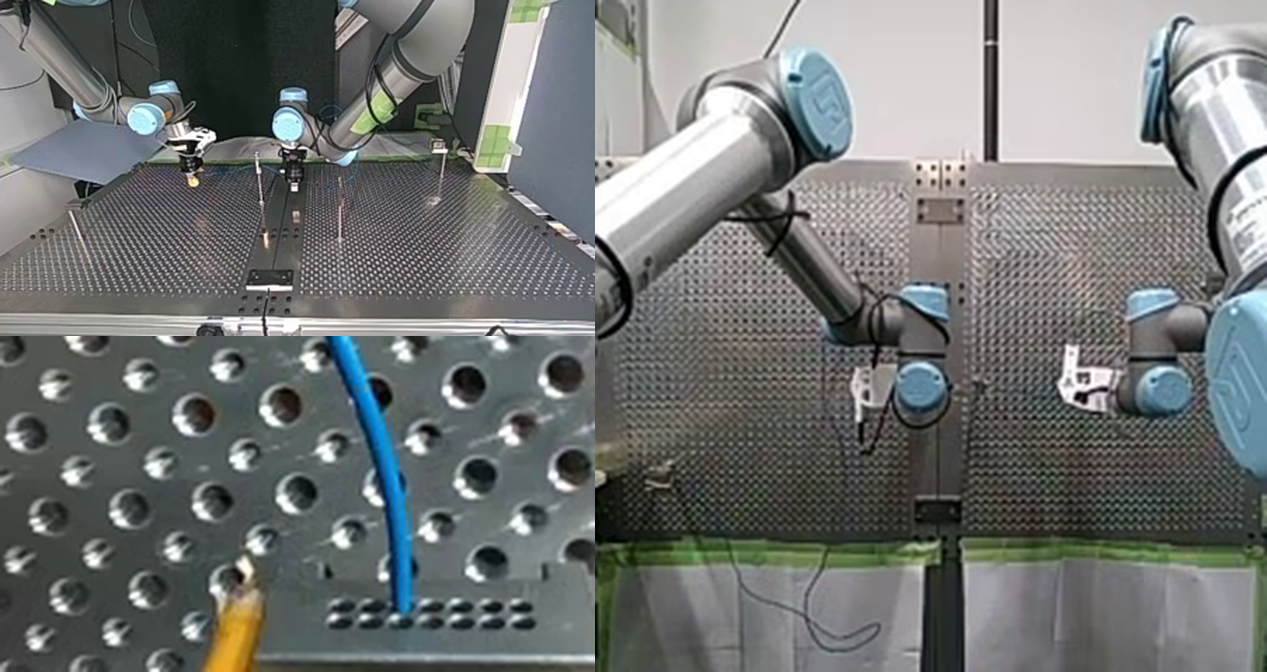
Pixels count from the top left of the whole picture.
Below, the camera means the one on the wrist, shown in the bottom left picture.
Operator: Which sits further from the lens, the connector at pixel x=430, y=643 or point x=330, y=560?
Robot: point x=330, y=560
Operator: Between point x=160, y=457 and point x=353, y=603, which is at greater depth?
Robot: point x=160, y=457
Operator: From this vantage point, how far off is point x=87, y=616 (centimeters)?
Robot: 24.7
Operator: Work out how far point x=154, y=643 is from the camera's viewpoint. In centimeters, please.
Robot: 24.5
Operator: How far does the camera sit from point x=341, y=550 (centimeters)?
Robot: 22.4
Operator: dist point x=330, y=560 to point x=160, y=457 (centimeters)?
Robot: 4.5
Operator: Under 60 centimetres from the camera, point x=31, y=500?
Robot: yes
